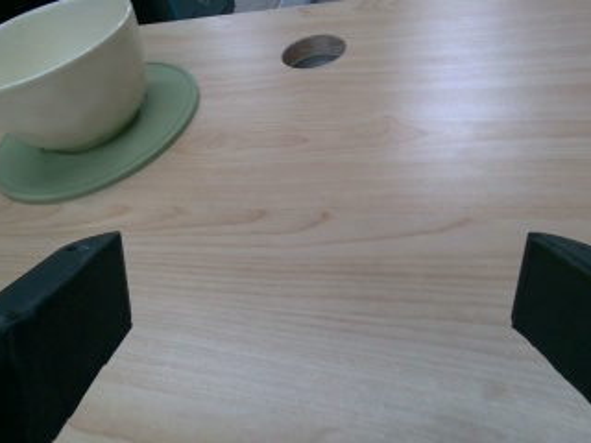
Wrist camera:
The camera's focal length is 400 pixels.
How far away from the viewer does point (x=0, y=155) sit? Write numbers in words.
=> Eleven inches.
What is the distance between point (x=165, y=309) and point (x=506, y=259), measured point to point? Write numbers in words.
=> Six inches.
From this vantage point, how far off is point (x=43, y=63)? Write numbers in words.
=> Twelve inches.
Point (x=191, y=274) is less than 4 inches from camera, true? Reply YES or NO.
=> NO.
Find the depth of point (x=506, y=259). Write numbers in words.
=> Seven inches.
